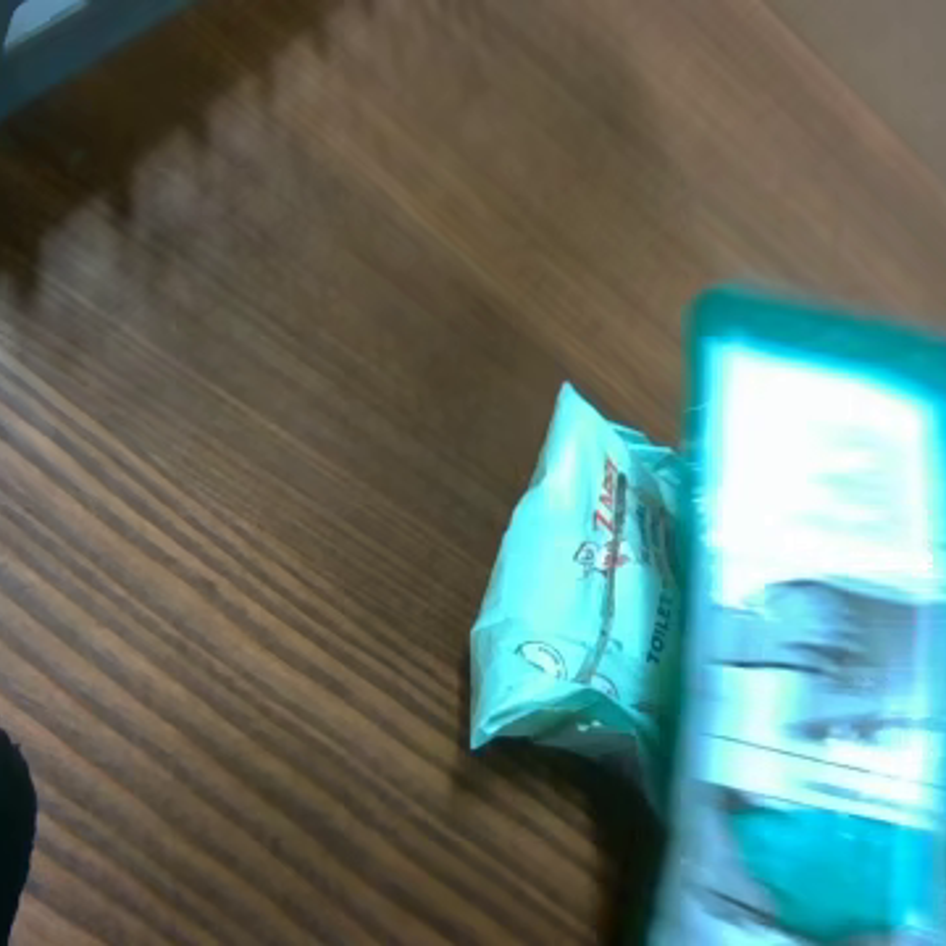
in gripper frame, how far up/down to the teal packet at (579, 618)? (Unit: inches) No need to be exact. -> down by 2 inches
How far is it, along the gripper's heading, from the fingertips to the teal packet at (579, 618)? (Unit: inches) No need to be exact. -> 4 inches
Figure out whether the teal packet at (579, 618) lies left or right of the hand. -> right
